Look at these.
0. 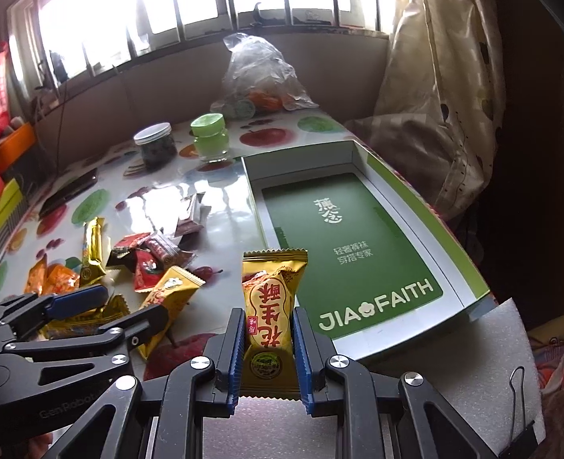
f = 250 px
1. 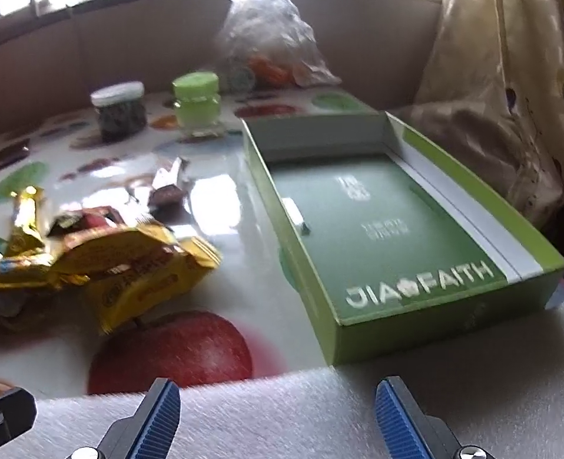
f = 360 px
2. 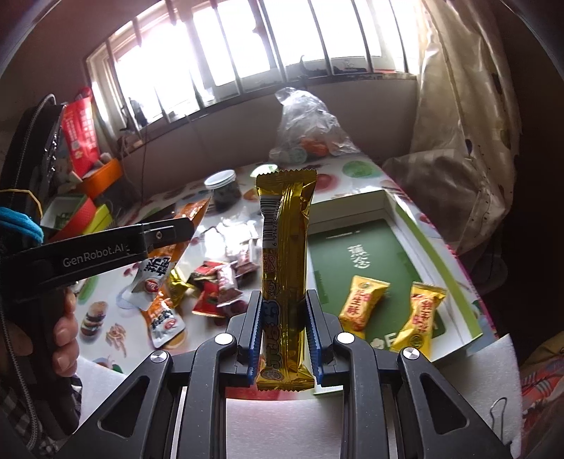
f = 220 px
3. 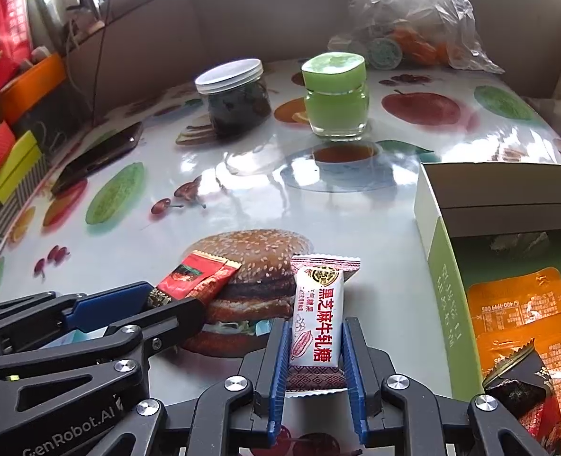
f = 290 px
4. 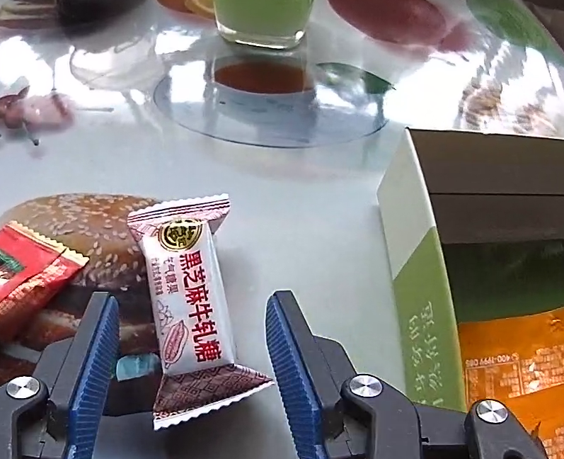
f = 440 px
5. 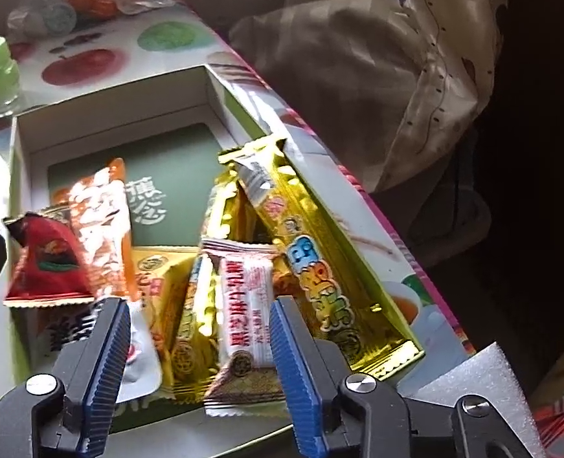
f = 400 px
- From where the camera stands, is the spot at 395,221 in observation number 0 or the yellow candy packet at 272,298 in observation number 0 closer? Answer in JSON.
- {"value": "yellow candy packet at 272,298 in observation number 0"}
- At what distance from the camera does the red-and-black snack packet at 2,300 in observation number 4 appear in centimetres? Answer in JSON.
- {"value_cm": 11.4}
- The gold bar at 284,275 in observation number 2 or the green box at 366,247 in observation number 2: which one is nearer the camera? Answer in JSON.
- {"value": "gold bar"}
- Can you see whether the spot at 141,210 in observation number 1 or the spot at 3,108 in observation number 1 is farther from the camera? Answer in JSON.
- {"value": "spot at 3,108 in observation number 1"}
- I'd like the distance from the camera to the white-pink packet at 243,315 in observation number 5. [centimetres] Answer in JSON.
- {"value_cm": 14.0}
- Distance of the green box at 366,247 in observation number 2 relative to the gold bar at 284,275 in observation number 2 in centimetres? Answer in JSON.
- {"value_cm": 19.0}
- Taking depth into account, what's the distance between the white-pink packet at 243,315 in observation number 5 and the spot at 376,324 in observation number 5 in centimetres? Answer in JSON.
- {"value_cm": 5.0}
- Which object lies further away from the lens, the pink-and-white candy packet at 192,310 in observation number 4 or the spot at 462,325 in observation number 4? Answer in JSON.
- {"value": "spot at 462,325 in observation number 4"}
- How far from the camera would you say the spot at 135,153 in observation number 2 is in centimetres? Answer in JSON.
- {"value_cm": 62.2}
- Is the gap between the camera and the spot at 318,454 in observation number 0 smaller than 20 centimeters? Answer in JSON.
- {"value": true}
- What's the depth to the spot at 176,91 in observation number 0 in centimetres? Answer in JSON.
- {"value_cm": 53.4}
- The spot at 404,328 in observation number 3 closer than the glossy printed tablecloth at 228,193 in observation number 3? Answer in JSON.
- {"value": true}
